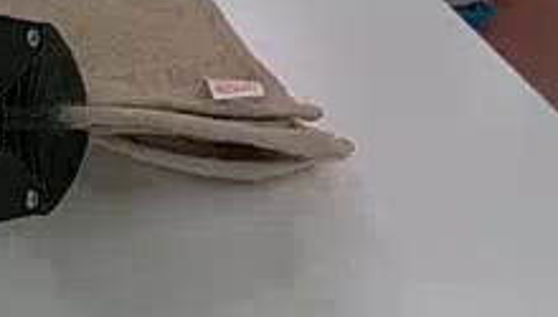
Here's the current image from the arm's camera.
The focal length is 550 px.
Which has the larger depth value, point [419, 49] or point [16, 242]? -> My answer is point [419, 49].
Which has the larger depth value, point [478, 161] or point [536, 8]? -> My answer is point [536, 8].
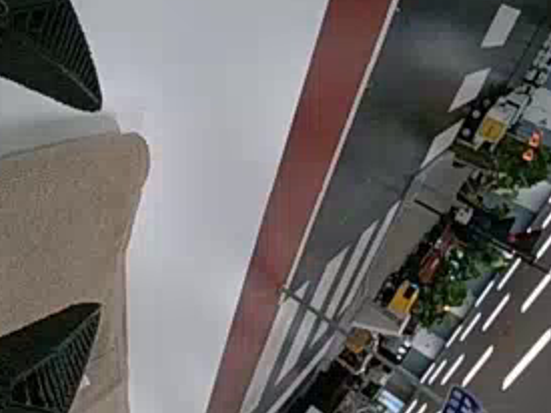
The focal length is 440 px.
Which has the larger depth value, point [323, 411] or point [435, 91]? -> My answer is point [323, 411].
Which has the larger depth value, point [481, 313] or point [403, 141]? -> My answer is point [481, 313].
